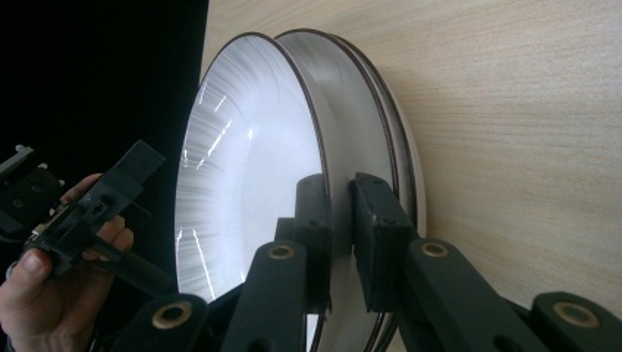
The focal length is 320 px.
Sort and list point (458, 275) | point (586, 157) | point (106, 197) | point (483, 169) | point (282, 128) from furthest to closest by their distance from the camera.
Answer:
point (106, 197), point (282, 128), point (483, 169), point (586, 157), point (458, 275)

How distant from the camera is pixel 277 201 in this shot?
0.20 metres

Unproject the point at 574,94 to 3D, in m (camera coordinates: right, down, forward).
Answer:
(0.078, -0.024, 0.093)

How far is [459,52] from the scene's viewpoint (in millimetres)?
124

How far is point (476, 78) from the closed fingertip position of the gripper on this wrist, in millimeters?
68

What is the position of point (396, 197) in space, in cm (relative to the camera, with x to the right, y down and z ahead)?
(2.3, 0.6, 8.5)

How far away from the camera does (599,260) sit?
8.7cm

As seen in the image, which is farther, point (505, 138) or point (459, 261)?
point (505, 138)

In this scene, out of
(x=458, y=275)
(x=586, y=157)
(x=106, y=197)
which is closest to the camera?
(x=458, y=275)

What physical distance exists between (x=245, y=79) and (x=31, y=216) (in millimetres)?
202

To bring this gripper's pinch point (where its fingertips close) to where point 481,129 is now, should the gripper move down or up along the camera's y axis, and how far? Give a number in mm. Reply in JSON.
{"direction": "up", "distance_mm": 23}

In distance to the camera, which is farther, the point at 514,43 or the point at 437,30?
the point at 437,30

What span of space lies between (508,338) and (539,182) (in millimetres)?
71

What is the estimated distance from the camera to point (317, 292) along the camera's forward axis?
0.240 feet

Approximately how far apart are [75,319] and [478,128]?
1.013 ft

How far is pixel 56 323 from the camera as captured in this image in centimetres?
24.4

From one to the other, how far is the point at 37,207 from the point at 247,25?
0.24 meters

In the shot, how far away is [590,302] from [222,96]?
0.669 ft

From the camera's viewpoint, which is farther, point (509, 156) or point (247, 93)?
point (247, 93)

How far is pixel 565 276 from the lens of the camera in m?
0.09

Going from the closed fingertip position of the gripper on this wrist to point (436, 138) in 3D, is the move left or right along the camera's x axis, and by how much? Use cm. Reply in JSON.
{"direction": "right", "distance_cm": 4.3}

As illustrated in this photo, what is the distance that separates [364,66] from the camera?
10.6cm

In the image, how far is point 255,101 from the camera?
0.651ft

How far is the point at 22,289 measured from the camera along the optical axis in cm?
21.7

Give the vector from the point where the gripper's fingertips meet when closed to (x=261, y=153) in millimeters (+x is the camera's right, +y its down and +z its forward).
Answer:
(-40, -21, 95)

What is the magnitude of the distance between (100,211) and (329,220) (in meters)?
0.21

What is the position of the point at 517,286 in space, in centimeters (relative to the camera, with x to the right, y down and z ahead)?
(6.7, 3.6, 10.3)
